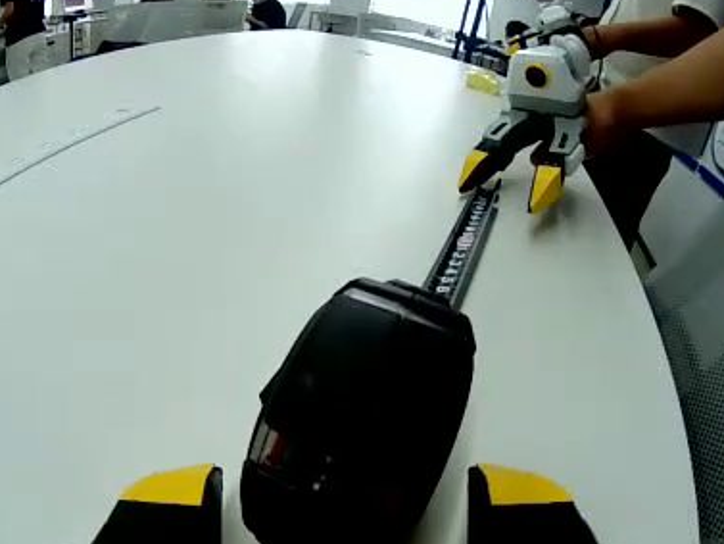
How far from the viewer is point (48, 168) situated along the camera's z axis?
0.288 meters

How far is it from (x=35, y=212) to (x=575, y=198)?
0.543 meters

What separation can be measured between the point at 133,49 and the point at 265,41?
16.52 inches

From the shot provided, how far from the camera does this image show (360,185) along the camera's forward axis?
33.8 cm

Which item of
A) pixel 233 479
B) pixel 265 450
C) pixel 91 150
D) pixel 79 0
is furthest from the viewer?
pixel 79 0

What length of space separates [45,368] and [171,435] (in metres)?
0.076

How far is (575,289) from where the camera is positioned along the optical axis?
10.76 inches

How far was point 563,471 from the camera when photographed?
151 millimetres

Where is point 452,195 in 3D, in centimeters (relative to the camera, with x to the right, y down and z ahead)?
(8.2, -7.0, 35.8)

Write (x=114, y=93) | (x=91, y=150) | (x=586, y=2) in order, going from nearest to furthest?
1. (x=91, y=150)
2. (x=114, y=93)
3. (x=586, y=2)

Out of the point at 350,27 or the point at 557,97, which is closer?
the point at 557,97

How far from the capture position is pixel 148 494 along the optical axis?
0.082 meters

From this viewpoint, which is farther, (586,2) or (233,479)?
(586,2)

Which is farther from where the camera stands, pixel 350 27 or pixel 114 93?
pixel 350 27

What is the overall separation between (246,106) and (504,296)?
0.408m

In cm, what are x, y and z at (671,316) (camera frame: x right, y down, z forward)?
(26.6, 3.5, 27.3)

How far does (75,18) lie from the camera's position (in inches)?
87.01

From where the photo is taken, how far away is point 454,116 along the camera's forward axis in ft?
2.066

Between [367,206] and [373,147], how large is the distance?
0.140m

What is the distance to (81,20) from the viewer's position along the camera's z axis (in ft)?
7.549

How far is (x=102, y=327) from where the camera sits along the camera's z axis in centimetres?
17.0

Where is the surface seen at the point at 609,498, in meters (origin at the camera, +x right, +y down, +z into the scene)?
(0.115, 0.103, 0.139)

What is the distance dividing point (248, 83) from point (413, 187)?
0.402 m
